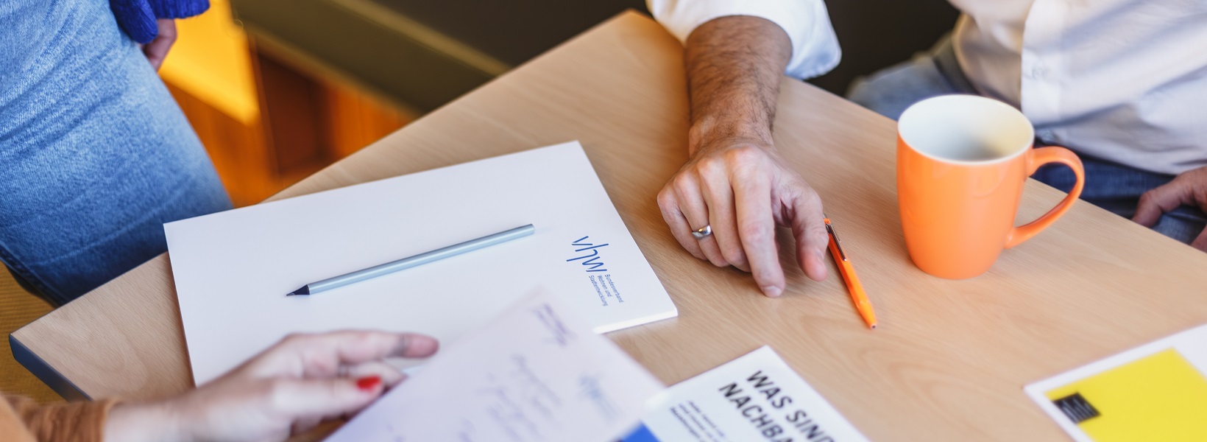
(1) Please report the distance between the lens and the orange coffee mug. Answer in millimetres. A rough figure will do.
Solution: about 660 millimeters
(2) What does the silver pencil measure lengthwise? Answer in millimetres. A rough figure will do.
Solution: about 167 millimeters
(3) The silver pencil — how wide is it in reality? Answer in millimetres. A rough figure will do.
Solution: about 6 millimeters
